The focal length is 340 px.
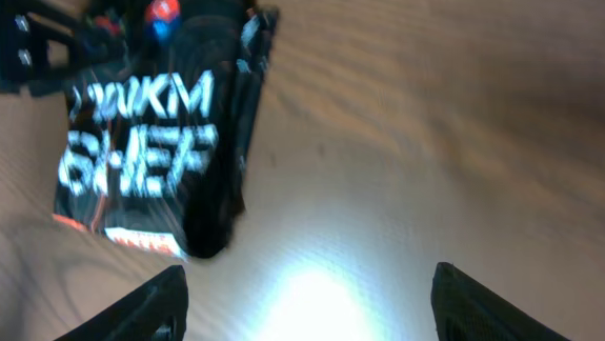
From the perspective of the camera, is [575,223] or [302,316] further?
[302,316]

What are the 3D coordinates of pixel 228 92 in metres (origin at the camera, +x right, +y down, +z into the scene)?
(-0.055, -0.059, 0.255)

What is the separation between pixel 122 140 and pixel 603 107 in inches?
12.80

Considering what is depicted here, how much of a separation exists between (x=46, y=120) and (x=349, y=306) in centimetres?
35.9

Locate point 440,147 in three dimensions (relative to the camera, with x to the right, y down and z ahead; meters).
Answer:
(0.086, -0.014, 0.211)

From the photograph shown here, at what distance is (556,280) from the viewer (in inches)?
7.25

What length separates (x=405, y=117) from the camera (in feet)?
0.723

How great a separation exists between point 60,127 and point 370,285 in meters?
0.340

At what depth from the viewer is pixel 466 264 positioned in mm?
201

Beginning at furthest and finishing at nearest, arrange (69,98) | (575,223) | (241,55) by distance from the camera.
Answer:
(69,98), (241,55), (575,223)

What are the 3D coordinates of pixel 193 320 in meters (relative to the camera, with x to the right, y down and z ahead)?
(-0.086, 0.119, 0.272)

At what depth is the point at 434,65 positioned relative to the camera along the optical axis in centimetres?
21.6

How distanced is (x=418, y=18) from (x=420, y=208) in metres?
0.125

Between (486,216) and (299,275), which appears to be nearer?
(486,216)

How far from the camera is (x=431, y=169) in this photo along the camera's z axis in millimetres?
212

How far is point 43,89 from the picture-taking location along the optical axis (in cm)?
25.3

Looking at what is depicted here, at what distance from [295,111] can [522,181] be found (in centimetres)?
15.2

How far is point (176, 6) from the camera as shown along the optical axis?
0.890 feet

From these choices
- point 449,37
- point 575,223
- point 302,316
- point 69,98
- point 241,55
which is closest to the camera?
point 575,223

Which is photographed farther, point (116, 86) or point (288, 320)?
point (116, 86)

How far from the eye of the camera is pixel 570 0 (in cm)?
19.0

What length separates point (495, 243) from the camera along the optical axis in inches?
7.73
